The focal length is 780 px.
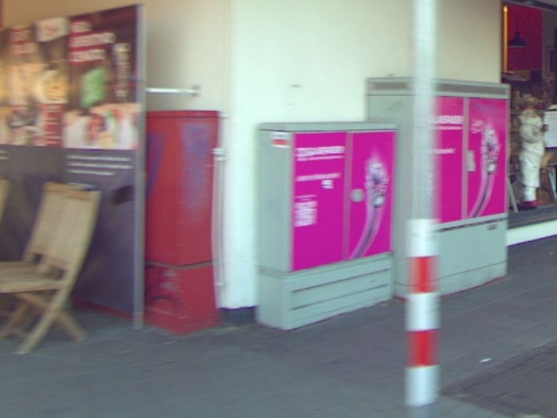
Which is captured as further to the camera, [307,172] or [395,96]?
[395,96]

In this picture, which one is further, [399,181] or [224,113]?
[399,181]

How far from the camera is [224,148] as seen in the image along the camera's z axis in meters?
5.55

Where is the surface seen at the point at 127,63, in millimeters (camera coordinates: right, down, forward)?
(-1199, -1144, 6508)

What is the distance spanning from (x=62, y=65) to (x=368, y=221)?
2.67 meters

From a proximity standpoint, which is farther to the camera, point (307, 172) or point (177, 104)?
point (177, 104)

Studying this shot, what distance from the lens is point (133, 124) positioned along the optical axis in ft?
18.4

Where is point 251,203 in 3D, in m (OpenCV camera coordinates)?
(-0.18, -0.04, 5.65)

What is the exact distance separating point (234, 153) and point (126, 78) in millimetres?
919

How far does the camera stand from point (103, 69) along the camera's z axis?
19.3 feet

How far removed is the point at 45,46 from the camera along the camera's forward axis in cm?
654

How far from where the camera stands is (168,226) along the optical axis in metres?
5.57

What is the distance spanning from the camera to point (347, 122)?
18.5 ft

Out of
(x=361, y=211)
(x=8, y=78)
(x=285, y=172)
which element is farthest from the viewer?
(x=8, y=78)

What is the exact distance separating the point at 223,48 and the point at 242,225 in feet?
3.97

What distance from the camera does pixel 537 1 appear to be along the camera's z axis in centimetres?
813

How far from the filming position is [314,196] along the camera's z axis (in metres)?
5.54

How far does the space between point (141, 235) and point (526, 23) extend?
1045 cm

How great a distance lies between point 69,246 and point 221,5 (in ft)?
6.23

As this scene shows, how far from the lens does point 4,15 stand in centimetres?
808

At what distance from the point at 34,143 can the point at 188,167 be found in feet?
6.45

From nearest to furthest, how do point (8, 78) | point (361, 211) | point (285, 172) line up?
point (285, 172) < point (361, 211) < point (8, 78)

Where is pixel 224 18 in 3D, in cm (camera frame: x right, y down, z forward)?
(-37, -129, 550)
